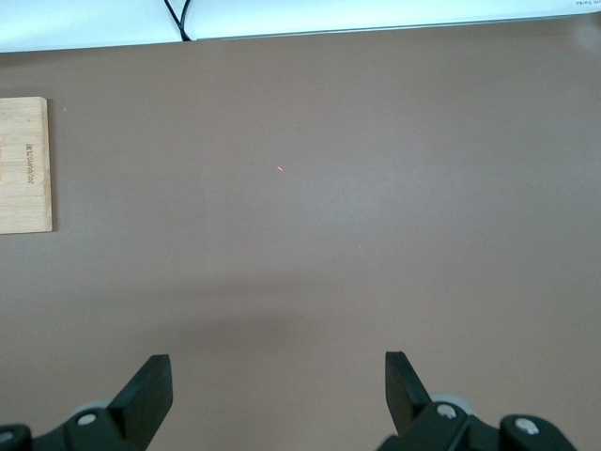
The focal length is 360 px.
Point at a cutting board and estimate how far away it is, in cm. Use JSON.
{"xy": [25, 204], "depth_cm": 63.0}
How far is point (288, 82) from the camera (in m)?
0.646
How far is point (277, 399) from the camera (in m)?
0.635
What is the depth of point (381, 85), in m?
0.644
